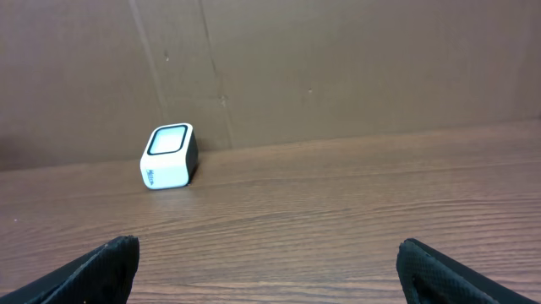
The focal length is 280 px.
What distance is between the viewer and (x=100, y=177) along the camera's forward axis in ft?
2.028

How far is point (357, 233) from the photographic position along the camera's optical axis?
349 millimetres

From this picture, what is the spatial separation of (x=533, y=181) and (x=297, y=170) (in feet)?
1.151

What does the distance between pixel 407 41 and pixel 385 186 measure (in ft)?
0.974

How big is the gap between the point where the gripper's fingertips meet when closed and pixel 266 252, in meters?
0.263

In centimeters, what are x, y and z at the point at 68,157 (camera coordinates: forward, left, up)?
(71.8, 52.7, -1.7)

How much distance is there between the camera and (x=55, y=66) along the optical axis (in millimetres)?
614

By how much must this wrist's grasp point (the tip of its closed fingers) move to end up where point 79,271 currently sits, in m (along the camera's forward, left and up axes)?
(-0.027, 0.047, 0.004)

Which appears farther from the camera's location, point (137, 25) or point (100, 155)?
point (100, 155)

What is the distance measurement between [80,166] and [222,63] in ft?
1.508

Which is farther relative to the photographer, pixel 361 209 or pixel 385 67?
pixel 385 67

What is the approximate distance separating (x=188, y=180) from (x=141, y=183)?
4.59 inches

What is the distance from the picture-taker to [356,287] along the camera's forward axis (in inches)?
11.03

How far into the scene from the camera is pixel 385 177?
45.3cm

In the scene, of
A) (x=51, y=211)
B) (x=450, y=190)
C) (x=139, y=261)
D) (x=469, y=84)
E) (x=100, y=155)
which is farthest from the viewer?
(x=100, y=155)

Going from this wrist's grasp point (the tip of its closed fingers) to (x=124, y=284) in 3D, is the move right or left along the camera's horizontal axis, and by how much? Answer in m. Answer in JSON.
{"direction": "left", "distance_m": 0.046}

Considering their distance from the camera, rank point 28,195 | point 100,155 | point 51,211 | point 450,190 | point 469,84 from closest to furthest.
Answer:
point 450,190 → point 51,211 → point 469,84 → point 28,195 → point 100,155

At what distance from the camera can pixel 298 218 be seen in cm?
39.3

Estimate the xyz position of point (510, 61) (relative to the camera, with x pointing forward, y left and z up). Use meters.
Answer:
(0.526, -0.471, 0.174)

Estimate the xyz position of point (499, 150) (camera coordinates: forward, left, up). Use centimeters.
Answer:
(47.7, -40.6, 0.0)

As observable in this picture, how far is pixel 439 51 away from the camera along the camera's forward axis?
53.0cm

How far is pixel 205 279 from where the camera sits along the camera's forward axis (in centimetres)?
31.8

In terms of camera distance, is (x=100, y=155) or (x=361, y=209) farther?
(x=100, y=155)

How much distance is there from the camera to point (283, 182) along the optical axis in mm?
485

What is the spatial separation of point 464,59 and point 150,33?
0.631m

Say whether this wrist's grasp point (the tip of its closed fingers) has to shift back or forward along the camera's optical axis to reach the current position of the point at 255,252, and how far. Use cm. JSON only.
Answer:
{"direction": "forward", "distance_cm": 24.9}

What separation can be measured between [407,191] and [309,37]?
33.8 centimetres
